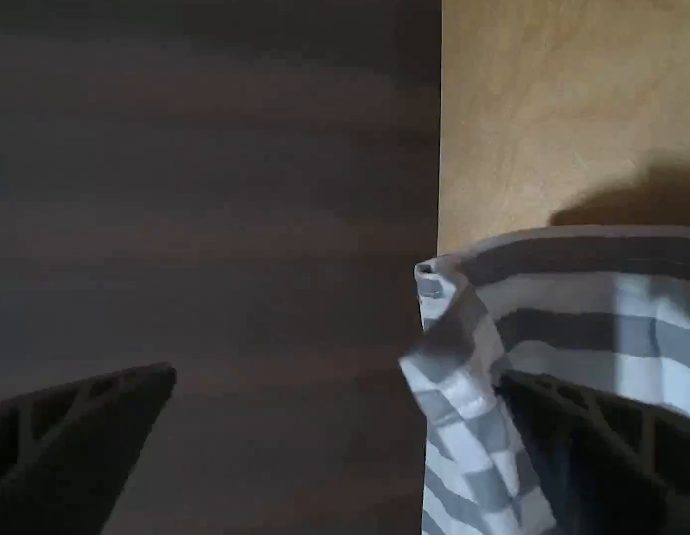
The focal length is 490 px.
### Depth of the spot at [83, 305] from the viewer, in cm? Format: JSON
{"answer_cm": 66.0}

### The spot at [206, 393] — depth, in cm? Format: JSON
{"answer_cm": 76.6}

### I'm checking: the spot at [205, 504] further than 50 cm from the camera? Format: JSON
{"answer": true}

### Are the camera and the spot at [264, 456] separated by more than 200 cm? Format: JSON
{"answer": false}

